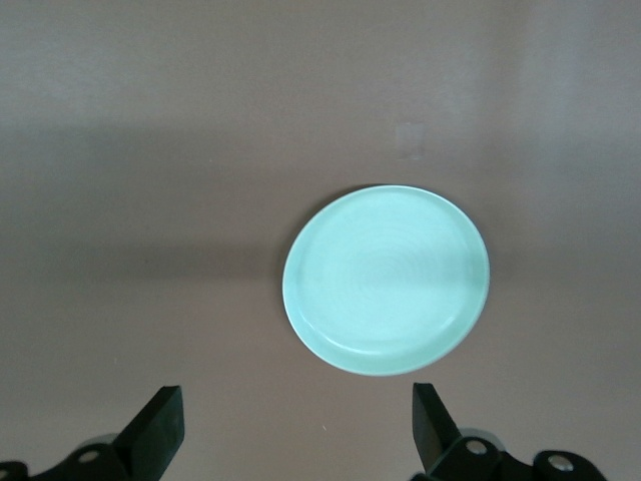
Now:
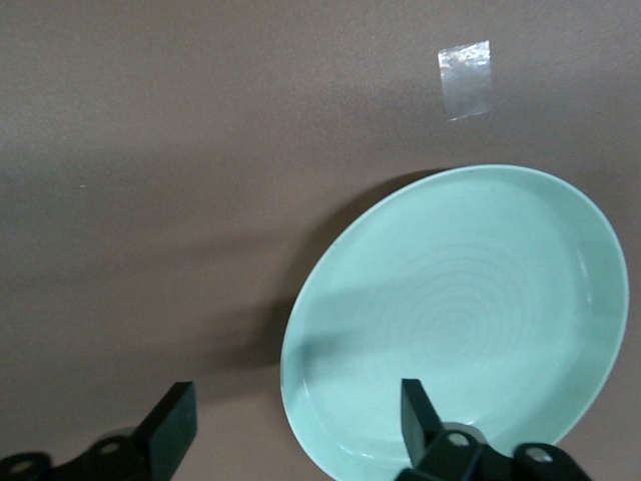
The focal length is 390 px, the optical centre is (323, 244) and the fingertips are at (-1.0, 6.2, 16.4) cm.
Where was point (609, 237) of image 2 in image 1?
[479, 240]
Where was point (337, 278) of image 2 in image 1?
[321, 232]
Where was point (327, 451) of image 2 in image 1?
[303, 329]
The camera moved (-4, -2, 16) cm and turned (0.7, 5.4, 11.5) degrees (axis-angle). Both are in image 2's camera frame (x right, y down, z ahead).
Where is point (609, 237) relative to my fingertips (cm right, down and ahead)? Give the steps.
Match in image 1: (479, 240)
Lens distortion: small
Corrected for the turn = (479, 240) rotated by (-0.7, -5.4, -11.5) degrees = (435, 218)
Parallax in x = 435 − 609 = -174 px
Pixels from centre = 435 − 323 = 112 px
Depth = (focal length × move right − pixels from centre × move ahead) / parallax = (390 × (-4) − 112 × 16) / (-174) = (-1560 − 1792) / (-174) = -3352 / (-174) = 19.3 cm
Right of the camera ≈ 14.3 cm
Down from the camera ≈ -0.3 cm
From the fingertips = (right, down, depth) − fingertips = (14.3, -0.3, 19.3) − (-1.0, 6.2, 16.4) = (15.3, -6.5, 2.9) cm
If I closed now, would that point be between the fingertips? no
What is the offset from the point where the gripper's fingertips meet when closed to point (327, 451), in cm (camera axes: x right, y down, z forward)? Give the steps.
Match in image 1: (303, 329)
Lens distortion: small
Corrected for the turn = (303, 329) rotated by (-0.7, -5.4, -11.5) degrees = (284, 341)
Parallax in y = 341 − 451 = -110 px
Pixels from centre = 341 − 244 = 97 px
Depth = (focal length × move down − pixels from centre × move ahead) / parallax = (390 × (-2) − 97 × 16) / (-110) = (-780 − 1552) / (-110) = -2332 / (-110) = 21.2 cm
Right of the camera = (x − centre x) × depth / focal length = (327 − 323) × 21.2 / 390 = 0.2 cm
Down from the camera = (y − centre y) × depth / focal length = (451 − 244) × 21.2 / 390 = 11.3 cm
From the fingertips = (right, down, depth) − fingertips = (0.2, 11.3, 21.2) − (-1.0, 6.2, 16.4) = (1.2, 5.1, 4.8) cm
If I closed now, would that point be between the fingertips? no
